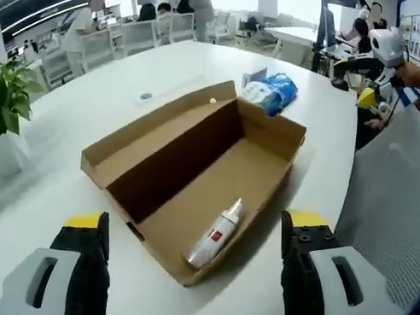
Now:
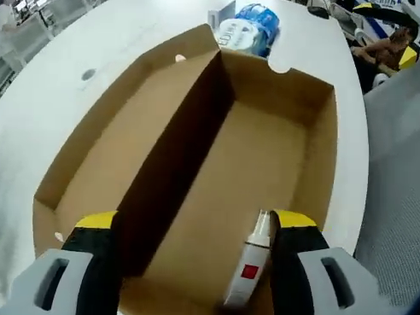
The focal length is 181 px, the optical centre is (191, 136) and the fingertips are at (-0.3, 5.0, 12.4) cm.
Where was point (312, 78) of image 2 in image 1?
[292, 122]
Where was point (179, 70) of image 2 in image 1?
[209, 107]
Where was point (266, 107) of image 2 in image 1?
[262, 144]
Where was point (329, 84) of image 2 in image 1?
[303, 126]
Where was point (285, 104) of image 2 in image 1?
[274, 142]
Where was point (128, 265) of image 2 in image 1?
[130, 213]
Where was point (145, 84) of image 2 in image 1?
[185, 112]
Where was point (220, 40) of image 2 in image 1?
[243, 94]
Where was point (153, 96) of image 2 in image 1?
[189, 117]
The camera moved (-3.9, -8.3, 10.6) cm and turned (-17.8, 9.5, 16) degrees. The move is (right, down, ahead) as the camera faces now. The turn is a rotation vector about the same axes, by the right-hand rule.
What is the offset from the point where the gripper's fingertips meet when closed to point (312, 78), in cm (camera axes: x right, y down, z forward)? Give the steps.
In image 1: (292, 122)
Lens distortion: too large to triangulate
Depth ≈ 16.8 cm
Right of the camera ≈ 14.2 cm
Down from the camera ≈ -6.7 cm
From the fingertips = (right, down, depth) − fingertips = (14.2, -6.7, 16.8) − (-0.3, 5.0, 12.4) = (14.5, -11.7, 4.4) cm
Would the fingertips close on that exact spot? no
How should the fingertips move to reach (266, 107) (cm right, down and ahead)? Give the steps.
In image 1: (262, 144)
Lens distortion: small
Without the rotation = (262, 144) rotated by (17.8, -9.5, -16) degrees = (224, 72)
Parallax in x = 224 − 266 = -42 px
Pixels from centre = 224 − 191 = 33 px
Depth = (focal length × move right − pixels from centre × move ahead) ÷ parallax = (181 × (-3.9) − 33 × 10.6) ÷ (-42) = (-705.9 − 349.8) ÷ (-42) = -1055.7 ÷ (-42) = 25.1 cm
Right of the camera ≈ 11.3 cm
Down from the camera ≈ -4.3 cm
From the fingertips = (right, down, depth) − fingertips = (11.3, -4.3, 25.1) − (-0.3, 5.0, 12.4) = (11.6, -9.3, 12.7) cm
Would the fingertips close on that exact spot? no
